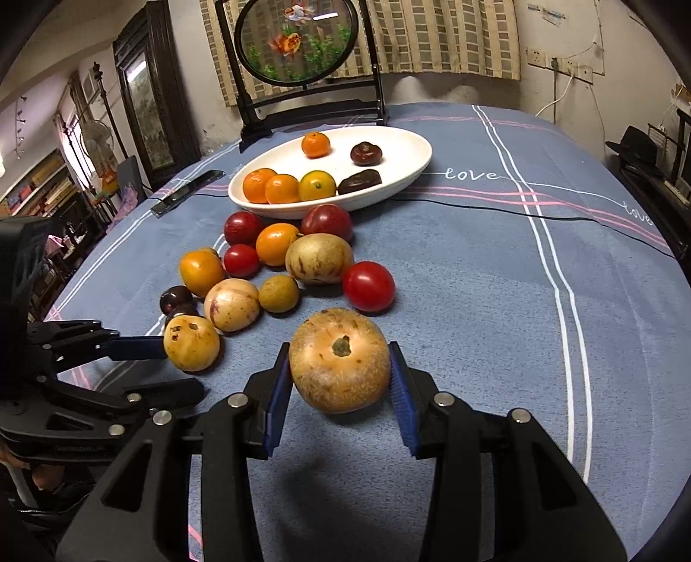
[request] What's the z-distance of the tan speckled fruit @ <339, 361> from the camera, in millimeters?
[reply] 96 millimeters
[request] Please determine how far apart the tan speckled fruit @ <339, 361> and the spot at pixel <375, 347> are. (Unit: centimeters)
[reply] 1.6 centimeters
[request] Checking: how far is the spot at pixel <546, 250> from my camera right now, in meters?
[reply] 0.166 meters
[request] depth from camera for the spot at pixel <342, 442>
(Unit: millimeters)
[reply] 111 millimeters
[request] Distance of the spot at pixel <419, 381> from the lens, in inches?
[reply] 3.5 inches
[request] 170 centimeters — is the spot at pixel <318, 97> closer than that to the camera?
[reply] yep
